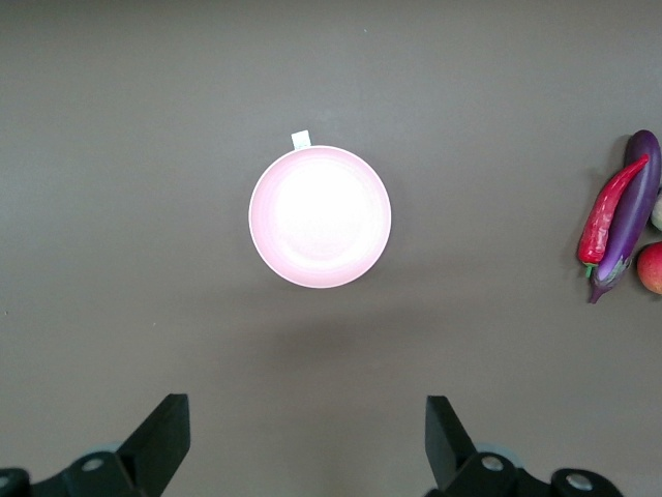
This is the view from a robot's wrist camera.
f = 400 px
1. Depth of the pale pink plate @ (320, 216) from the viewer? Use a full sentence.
The image puts the pale pink plate @ (320, 216) at a depth of 23 in.
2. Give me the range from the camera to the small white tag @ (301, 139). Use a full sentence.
The depth of the small white tag @ (301, 139) is 22 in.
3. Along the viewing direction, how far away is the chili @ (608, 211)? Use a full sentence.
The distance from the camera to the chili @ (608, 211) is 22 in.
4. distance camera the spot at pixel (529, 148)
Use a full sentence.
The spot at pixel (529, 148) sits 22 in from the camera.
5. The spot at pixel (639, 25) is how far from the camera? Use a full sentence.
The spot at pixel (639, 25) is at a depth of 21 in.
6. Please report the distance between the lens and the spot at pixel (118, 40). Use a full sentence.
The camera is separated from the spot at pixel (118, 40) by 21 in.
